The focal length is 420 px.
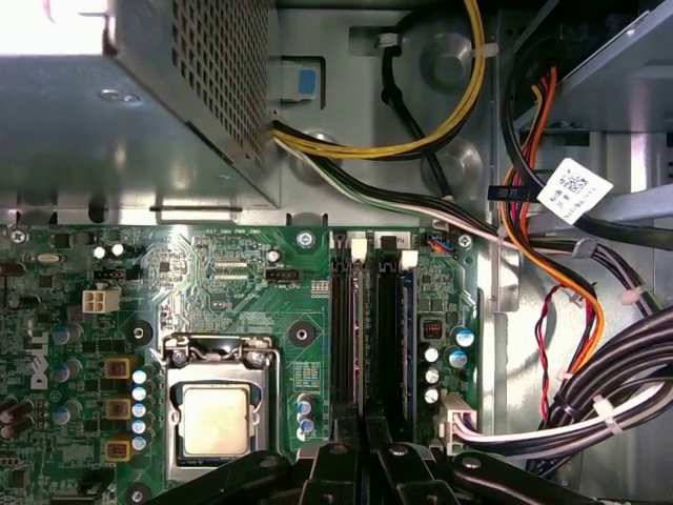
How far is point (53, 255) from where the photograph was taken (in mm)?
191

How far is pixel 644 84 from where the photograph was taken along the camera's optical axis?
144mm

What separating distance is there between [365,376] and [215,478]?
96 millimetres

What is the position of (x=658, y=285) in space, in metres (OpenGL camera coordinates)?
(0.164, -0.014, -0.208)

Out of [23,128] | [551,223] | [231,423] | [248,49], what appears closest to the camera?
[23,128]

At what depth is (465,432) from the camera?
160 mm

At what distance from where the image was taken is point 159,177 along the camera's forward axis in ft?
0.410

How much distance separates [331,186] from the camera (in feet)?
0.651

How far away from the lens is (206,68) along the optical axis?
0.088 m

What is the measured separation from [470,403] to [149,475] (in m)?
0.149

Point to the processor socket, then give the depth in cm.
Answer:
(216, 416), 18.4 cm

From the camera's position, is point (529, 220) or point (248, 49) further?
point (529, 220)

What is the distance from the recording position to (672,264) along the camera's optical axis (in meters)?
0.207

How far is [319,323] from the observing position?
18.9 centimetres

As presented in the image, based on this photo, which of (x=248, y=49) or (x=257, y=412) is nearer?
(x=248, y=49)

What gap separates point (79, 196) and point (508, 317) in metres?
0.193

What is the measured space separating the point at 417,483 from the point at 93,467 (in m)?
0.170

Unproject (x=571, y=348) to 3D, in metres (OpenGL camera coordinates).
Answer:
(0.116, -0.045, -0.202)
